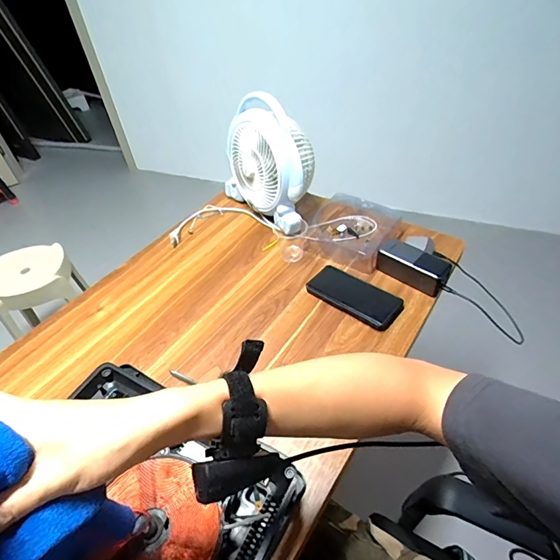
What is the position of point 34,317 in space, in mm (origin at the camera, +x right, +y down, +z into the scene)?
(-968, 148, 1523)

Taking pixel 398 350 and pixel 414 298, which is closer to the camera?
pixel 398 350

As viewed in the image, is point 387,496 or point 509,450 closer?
point 509,450

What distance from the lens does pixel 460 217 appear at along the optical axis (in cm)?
194.5

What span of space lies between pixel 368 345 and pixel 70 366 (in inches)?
19.70

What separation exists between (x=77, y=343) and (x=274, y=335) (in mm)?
351

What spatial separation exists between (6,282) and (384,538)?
1.317 meters

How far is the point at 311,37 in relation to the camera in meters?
1.327

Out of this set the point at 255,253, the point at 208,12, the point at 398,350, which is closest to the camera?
the point at 398,350

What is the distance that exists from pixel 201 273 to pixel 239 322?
168mm

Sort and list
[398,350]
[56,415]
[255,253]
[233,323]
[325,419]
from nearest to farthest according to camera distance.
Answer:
[56,415]
[325,419]
[398,350]
[233,323]
[255,253]

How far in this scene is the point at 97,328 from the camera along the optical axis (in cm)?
71.3

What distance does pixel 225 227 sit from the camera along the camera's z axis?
920 mm

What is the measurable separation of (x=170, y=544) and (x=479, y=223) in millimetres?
1940

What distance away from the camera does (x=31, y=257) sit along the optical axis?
135.8cm

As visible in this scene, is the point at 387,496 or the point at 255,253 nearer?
the point at 387,496

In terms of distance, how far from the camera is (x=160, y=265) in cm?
82.4

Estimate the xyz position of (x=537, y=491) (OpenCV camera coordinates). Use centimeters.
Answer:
(18.1, 14.9, 27.0)

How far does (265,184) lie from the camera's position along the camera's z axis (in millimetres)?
851

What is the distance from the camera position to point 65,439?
0.264 m

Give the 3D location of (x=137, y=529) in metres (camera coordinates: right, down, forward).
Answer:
(-0.154, 0.271, 0.418)

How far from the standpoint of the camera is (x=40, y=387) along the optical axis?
61.5cm

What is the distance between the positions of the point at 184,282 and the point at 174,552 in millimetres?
474
